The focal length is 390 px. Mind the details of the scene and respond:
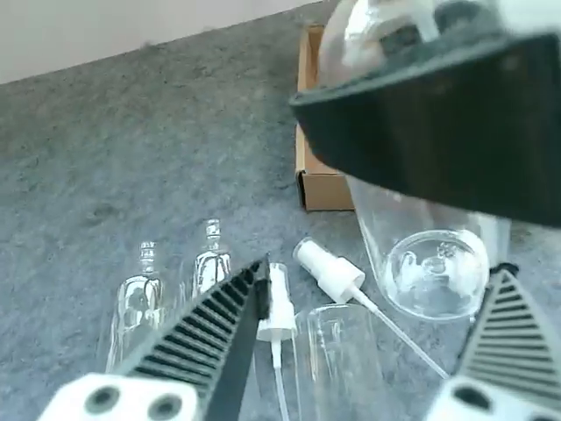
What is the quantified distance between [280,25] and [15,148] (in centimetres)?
27.0

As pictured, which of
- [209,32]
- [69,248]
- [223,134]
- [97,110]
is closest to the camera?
[69,248]

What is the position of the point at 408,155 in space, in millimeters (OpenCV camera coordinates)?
(24, -10, 73)

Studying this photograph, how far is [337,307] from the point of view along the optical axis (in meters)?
0.232

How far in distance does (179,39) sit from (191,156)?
0.539ft

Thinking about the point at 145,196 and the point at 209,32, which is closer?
the point at 145,196

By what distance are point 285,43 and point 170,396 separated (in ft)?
1.189

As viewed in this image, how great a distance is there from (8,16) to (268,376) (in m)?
0.388

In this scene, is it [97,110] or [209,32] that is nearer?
[97,110]

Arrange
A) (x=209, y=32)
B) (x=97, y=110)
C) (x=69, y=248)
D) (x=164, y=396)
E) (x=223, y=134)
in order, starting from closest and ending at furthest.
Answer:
(x=164, y=396) < (x=69, y=248) < (x=223, y=134) < (x=97, y=110) < (x=209, y=32)

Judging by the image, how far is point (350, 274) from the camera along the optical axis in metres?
0.228

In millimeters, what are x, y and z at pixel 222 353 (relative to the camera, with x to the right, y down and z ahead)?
(-13, 33, 92)

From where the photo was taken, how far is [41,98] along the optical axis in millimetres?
380

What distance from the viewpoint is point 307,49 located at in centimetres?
30.9

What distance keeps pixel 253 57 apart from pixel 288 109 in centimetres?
8.1

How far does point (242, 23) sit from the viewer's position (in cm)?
40.9

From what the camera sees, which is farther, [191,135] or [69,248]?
[191,135]

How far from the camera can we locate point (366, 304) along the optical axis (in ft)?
0.756

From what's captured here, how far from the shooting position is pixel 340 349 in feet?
0.719

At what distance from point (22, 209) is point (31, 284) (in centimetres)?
7.1

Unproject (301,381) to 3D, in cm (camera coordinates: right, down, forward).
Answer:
(1.1, 9.2, 21.2)

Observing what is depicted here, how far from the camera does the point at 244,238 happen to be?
266 millimetres

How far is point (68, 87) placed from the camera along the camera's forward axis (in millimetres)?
385
